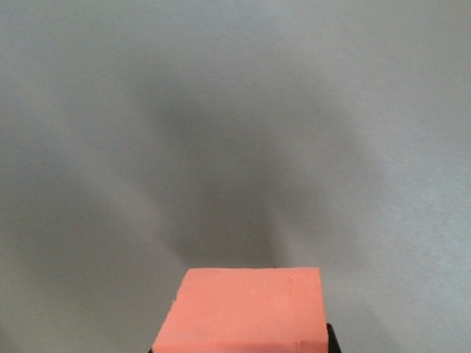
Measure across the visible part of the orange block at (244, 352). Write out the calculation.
Actual size ≈ 5.7 cm
Endpoints: (153, 352), (327, 352)
Size in the image = 327 − 153 = 174 px
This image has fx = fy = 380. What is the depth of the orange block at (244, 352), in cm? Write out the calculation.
Distance from the camera = focal length × actual size ÷ size in the image = 380 × 5.7 ÷ 174 = 12.4 cm
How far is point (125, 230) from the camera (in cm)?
29.0
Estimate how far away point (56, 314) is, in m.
0.311
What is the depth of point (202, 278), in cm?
16.9
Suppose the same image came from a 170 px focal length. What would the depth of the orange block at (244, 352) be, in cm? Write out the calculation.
Distance from the camera = focal length × actual size ÷ size in the image = 170 × 5.7 ÷ 174 = 5.6 cm
